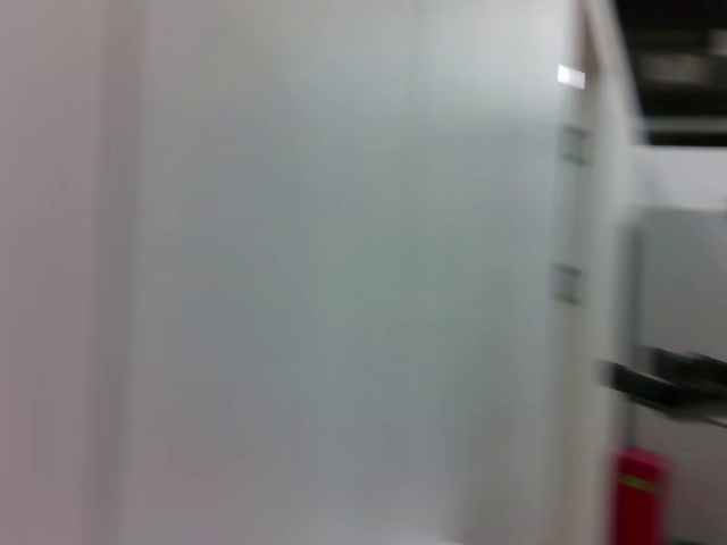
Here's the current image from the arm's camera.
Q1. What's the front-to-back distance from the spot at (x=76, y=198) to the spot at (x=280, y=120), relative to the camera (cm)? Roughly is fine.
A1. 12 centimetres.

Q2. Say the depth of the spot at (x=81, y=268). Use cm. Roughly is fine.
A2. Around 34 centimetres.

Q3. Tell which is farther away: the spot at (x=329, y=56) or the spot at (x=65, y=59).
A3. The farther one is the spot at (x=329, y=56).

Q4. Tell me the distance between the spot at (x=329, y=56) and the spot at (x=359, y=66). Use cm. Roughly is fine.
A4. 4 centimetres or so.

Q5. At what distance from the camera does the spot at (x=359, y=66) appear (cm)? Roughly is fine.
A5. 53 centimetres.

